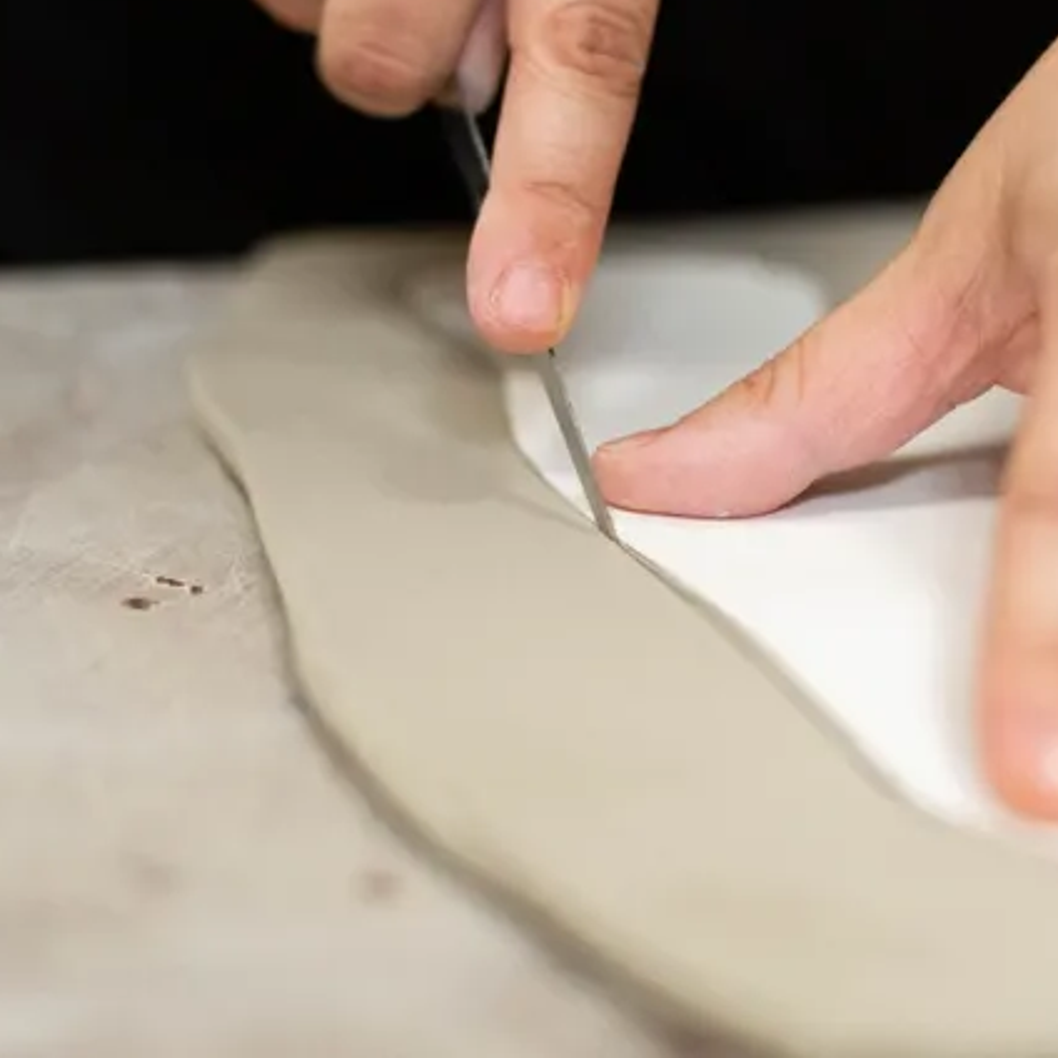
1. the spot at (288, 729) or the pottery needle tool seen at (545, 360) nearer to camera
The spot at (288, 729).
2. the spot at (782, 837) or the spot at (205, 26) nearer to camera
The spot at (782, 837).
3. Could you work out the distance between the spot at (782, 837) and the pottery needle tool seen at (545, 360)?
~12.8 centimeters.
